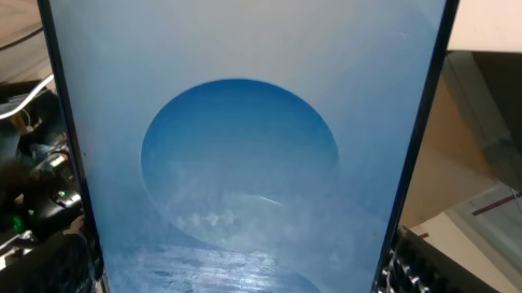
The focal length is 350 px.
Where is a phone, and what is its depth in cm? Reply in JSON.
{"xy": [249, 36], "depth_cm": 6.7}
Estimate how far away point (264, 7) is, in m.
0.07
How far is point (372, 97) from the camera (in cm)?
7.2
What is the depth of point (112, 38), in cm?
6.9
